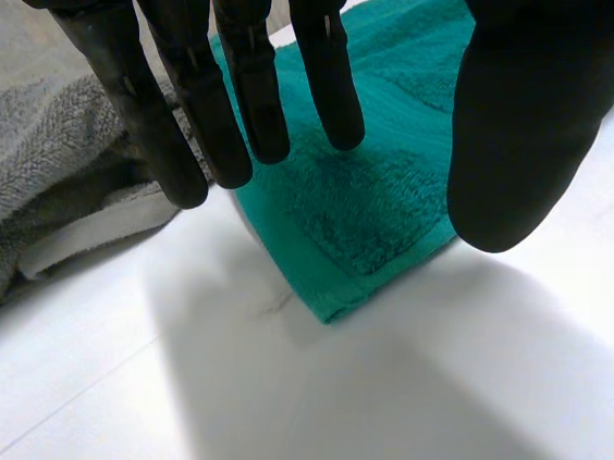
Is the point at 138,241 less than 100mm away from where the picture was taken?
No.

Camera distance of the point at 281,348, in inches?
5.3in.

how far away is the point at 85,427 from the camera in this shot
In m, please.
0.143m.

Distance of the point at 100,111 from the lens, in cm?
22.4cm.

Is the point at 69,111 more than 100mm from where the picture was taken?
Yes.

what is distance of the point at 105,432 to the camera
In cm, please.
13.8cm.

